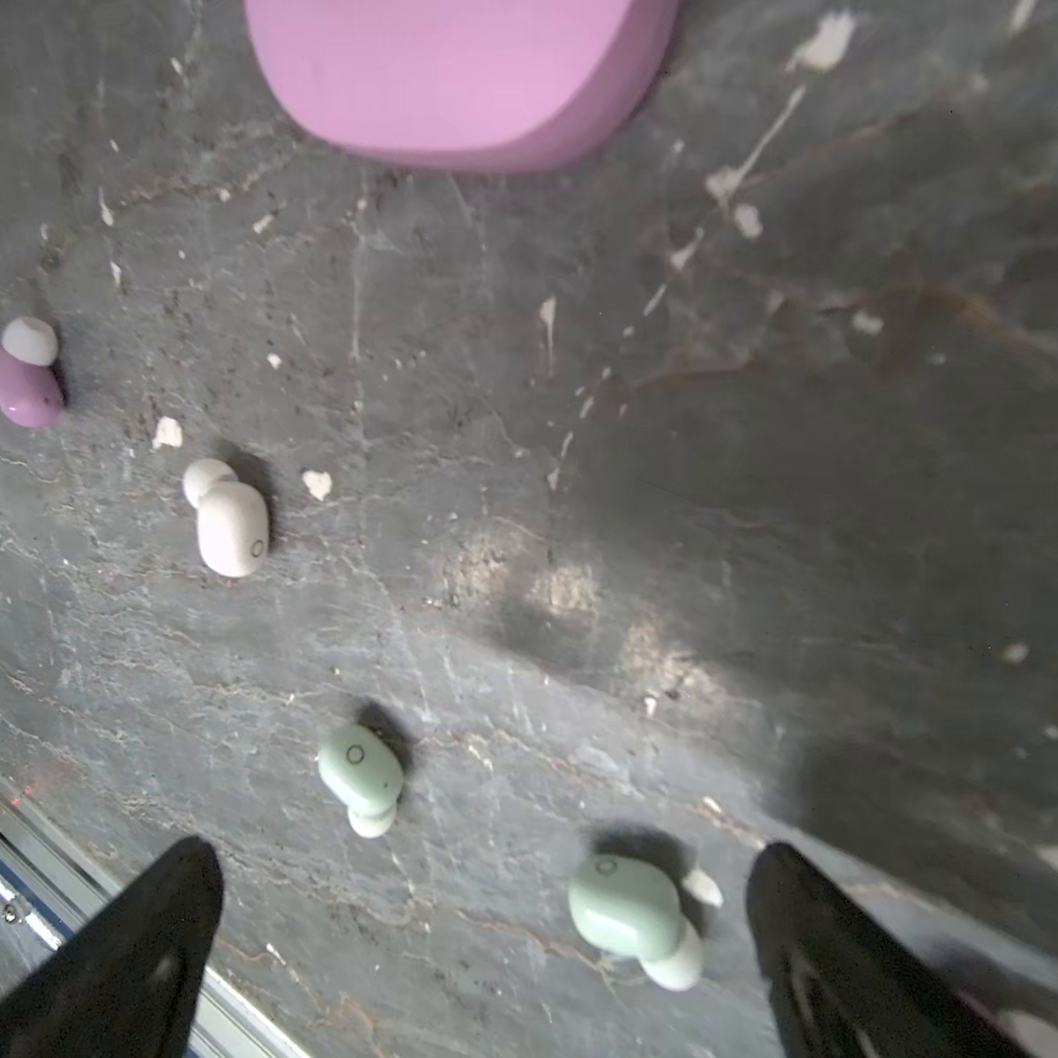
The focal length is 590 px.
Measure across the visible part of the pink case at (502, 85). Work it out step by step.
Real span ≈ 5.4 cm
Edges: (270, 85), (649, 85)
Apparent span = 649 - 270 = 379 px
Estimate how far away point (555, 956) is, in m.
0.140
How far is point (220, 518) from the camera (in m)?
0.137
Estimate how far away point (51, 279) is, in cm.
16.3
